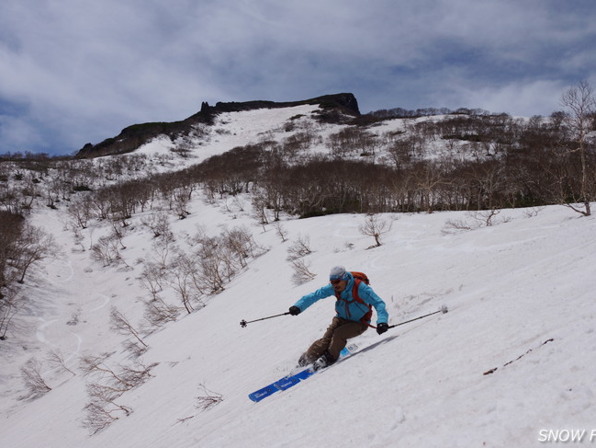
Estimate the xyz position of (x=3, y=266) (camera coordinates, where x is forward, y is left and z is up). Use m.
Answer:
(32.96, 29.76, -4.26)

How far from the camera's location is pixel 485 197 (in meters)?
42.0

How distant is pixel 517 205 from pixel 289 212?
32.5 meters

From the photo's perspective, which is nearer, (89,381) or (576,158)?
(89,381)

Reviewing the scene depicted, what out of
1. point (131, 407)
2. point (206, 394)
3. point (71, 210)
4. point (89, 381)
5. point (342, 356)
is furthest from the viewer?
point (71, 210)

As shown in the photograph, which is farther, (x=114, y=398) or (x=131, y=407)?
(x=114, y=398)

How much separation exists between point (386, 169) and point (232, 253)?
3864 cm

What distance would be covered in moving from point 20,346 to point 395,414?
33503 millimetres

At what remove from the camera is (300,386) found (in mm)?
4537

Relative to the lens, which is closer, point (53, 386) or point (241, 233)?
point (53, 386)

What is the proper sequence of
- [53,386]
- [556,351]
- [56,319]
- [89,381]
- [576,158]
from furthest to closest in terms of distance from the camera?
1. [576,158]
2. [56,319]
3. [53,386]
4. [89,381]
5. [556,351]

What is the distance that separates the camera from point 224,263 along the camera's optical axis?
33.4 m

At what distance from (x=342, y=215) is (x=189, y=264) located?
1868cm

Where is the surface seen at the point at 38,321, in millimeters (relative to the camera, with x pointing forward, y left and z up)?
(30171, 24097, -9036)

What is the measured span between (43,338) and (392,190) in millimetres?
43711

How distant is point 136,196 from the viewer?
63.8 m

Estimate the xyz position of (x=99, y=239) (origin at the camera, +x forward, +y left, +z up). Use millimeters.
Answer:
(49103, 30101, -2362)

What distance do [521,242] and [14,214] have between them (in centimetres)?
6344

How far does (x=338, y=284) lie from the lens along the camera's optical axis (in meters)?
5.19

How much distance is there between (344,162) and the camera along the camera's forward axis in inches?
2578

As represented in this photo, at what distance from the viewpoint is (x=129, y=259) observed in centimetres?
4438

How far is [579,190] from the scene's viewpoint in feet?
115

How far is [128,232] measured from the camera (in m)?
53.6
